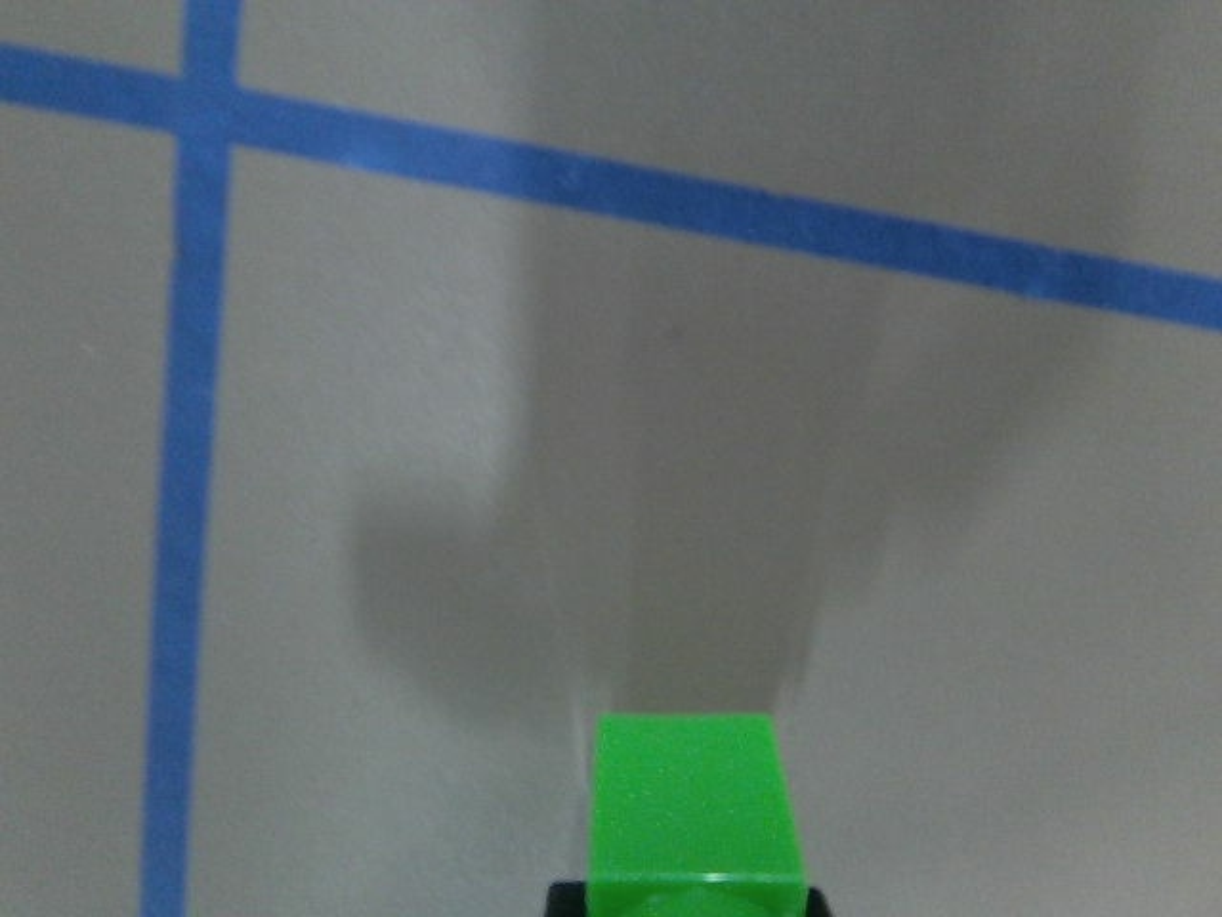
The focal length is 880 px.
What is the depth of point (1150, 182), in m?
0.190
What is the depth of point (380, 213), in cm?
18.8
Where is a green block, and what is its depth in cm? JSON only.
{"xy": [694, 839], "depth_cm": 14.4}
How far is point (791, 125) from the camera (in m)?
0.187
